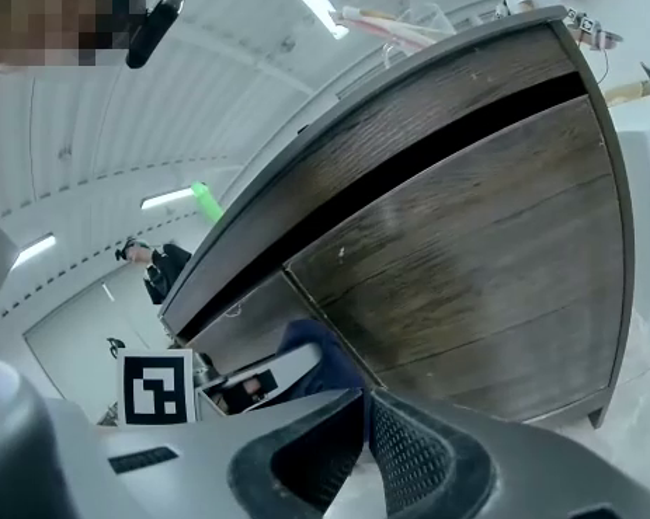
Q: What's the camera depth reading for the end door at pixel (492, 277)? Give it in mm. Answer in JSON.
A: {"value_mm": 171}
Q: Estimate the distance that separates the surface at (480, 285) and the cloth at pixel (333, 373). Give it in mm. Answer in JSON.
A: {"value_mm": 190}
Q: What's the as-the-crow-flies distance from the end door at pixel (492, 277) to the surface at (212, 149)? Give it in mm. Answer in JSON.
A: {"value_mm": 4251}
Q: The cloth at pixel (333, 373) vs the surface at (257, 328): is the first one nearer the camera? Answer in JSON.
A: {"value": true}
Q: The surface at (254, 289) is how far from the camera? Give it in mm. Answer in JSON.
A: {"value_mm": 288}
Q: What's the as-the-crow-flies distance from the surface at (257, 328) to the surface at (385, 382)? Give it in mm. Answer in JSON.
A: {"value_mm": 209}
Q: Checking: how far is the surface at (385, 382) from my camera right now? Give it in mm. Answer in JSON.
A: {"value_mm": 272}
